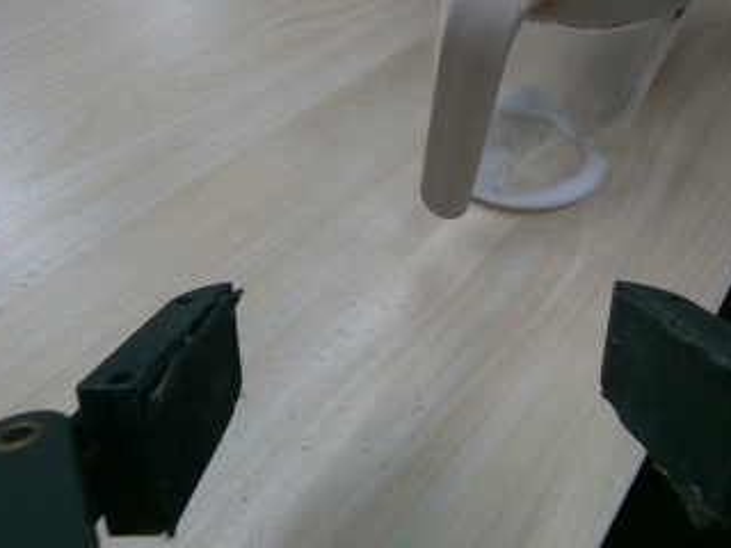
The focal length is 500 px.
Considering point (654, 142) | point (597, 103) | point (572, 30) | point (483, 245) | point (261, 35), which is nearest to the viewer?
point (572, 30)

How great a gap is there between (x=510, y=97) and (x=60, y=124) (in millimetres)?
201

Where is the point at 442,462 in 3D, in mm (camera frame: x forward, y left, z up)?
(140, -22, -53)

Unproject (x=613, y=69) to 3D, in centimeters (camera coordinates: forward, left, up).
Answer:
(15.0, -7.7, 6.4)

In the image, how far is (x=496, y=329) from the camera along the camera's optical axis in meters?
0.166

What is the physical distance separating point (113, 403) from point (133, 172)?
0.176 metres

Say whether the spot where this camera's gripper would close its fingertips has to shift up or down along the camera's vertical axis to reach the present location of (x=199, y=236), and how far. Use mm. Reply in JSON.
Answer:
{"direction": "up", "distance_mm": 22}

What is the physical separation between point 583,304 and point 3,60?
1.009 feet

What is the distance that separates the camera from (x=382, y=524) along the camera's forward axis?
0.426ft

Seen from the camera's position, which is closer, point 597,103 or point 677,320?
point 677,320

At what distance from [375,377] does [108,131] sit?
17.1 cm

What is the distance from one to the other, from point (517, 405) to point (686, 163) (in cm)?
15.1

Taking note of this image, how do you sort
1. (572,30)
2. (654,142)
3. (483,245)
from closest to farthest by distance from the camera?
(572,30) → (483,245) → (654,142)

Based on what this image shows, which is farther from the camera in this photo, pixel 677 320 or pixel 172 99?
pixel 172 99

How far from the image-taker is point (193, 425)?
0.249 feet

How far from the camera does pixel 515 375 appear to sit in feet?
0.512

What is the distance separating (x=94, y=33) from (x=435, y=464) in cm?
29.4

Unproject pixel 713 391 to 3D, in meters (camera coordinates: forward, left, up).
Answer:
(0.068, -0.049, -0.017)

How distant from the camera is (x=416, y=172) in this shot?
0.701 ft

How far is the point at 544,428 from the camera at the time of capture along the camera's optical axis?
0.146 metres

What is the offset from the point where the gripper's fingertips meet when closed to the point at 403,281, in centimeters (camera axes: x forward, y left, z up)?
(6.5, 0.0, 0.5)

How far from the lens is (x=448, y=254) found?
18.6 centimetres

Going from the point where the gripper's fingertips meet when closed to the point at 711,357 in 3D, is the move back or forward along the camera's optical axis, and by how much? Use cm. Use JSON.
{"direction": "back", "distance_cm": 4.5}

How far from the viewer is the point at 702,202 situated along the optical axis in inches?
8.01

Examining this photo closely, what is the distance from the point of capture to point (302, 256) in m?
0.185

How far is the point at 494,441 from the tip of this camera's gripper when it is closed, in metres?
0.057

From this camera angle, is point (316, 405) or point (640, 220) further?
point (640, 220)
